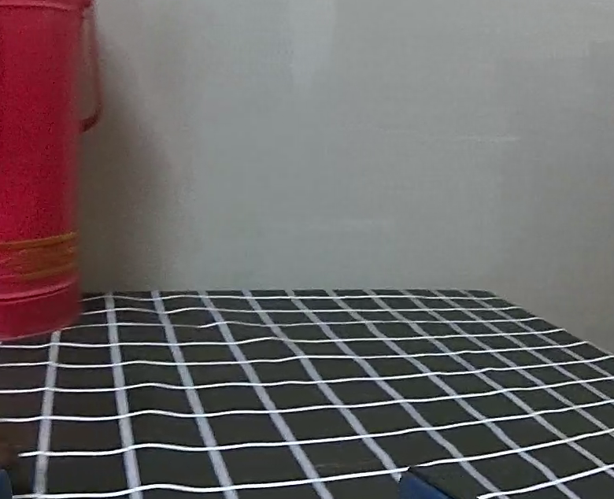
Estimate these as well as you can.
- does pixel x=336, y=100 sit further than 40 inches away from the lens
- No
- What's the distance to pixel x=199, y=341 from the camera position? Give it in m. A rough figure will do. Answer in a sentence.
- From the viewpoint of this photo, pixel x=199, y=341 is 0.45 metres away.
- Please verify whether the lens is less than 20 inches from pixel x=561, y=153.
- No
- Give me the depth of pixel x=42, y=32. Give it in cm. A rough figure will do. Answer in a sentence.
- The z-distance from the camera to pixel x=42, y=32 is 38 centimetres.
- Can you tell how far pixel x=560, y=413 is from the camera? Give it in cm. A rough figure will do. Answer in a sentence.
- The z-distance from the camera to pixel x=560, y=413 is 39 centimetres.
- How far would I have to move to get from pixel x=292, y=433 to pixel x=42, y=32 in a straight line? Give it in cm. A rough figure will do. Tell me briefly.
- Straight-line distance, pixel x=292, y=433 to pixel x=42, y=32: 33 centimetres.
